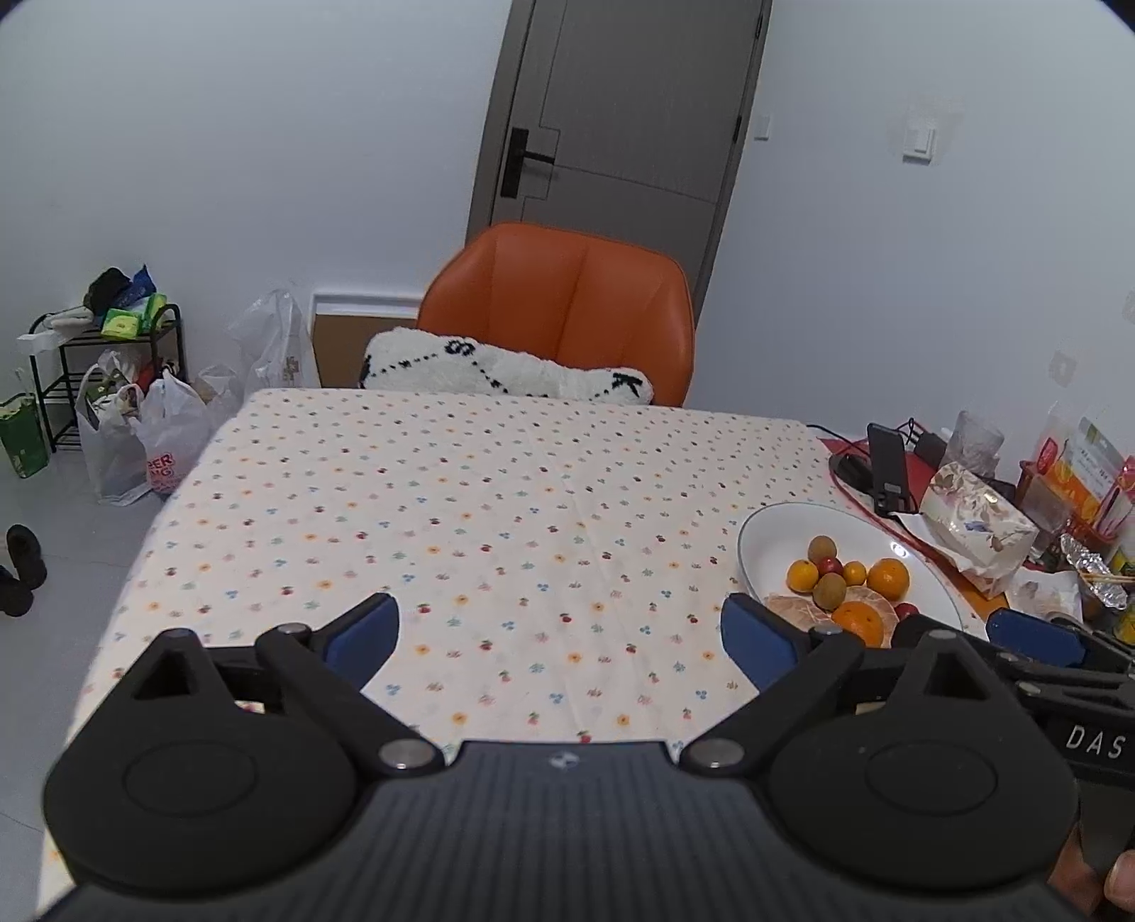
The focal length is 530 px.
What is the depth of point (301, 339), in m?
1.46
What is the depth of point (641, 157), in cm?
152.9
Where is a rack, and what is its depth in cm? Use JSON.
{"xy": [181, 342], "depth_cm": 146.3}
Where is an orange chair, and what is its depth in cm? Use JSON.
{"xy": [568, 306], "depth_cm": 90.0}
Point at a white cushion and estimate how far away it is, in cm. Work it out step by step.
Pixel: (497, 369)
Edge pixels: (365, 357), (647, 378)
Span in pixels = sqrt((647 - 365)^2 + (378 - 357)^2) = 283 px
Actual span ≈ 46.2 cm
Distance from the camera = focal length * actual span / span in pixels = 530 * 46.2 / 283 = 86.5 cm
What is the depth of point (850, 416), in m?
1.18
